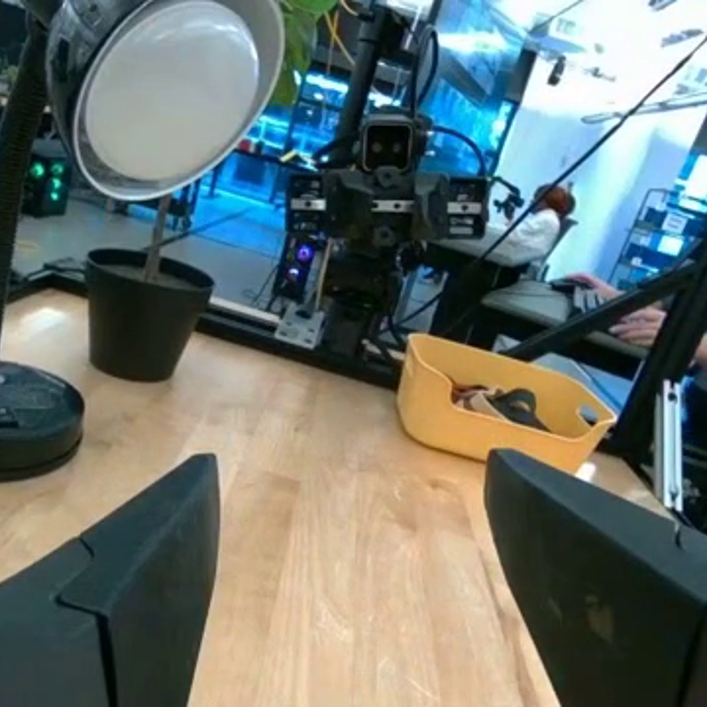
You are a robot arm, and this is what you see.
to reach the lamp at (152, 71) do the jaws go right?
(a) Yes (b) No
(b)
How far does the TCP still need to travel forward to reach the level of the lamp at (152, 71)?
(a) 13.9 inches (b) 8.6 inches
(b)
